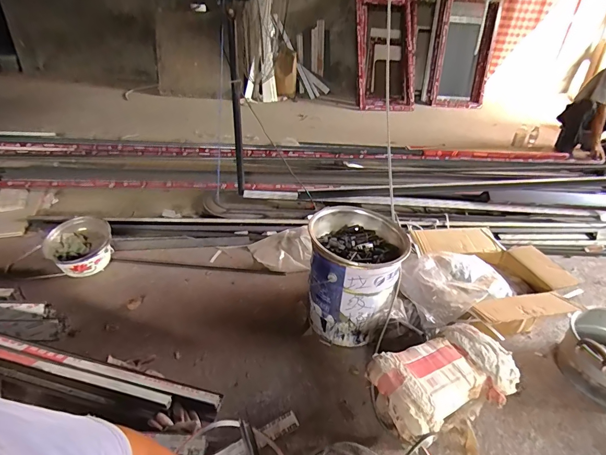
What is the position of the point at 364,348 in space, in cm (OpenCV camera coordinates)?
(20.2, 40.1, 115.0)

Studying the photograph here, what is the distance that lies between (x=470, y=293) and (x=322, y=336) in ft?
1.607

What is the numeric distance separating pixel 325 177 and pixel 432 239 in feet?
2.991

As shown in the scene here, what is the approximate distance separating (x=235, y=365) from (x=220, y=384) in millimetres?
74

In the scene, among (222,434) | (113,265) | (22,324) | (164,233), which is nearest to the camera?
(222,434)

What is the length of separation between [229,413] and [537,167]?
2537 millimetres

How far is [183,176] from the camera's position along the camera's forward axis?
6.911 ft

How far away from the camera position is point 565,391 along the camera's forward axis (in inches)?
41.35

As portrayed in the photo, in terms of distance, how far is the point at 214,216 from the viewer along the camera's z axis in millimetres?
1802

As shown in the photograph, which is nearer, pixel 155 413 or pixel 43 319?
pixel 155 413

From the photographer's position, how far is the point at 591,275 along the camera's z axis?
1.577 metres

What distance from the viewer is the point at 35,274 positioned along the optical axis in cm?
143.2

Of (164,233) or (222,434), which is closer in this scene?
(222,434)

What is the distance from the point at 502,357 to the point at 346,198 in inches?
45.14

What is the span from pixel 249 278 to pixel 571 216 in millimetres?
1795

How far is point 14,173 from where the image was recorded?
7.472ft

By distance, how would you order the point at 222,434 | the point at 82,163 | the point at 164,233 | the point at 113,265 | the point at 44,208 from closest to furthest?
the point at 222,434, the point at 113,265, the point at 164,233, the point at 44,208, the point at 82,163

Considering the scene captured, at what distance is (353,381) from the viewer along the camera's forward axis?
103.5 cm

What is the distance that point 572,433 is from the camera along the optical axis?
0.939 meters

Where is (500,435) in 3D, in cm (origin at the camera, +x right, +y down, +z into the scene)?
(52.5, 55.5, 91.9)

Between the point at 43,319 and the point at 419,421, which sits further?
the point at 43,319

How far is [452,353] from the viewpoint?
2.932ft

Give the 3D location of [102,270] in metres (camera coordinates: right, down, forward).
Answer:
(-0.830, 0.181, 1.455)
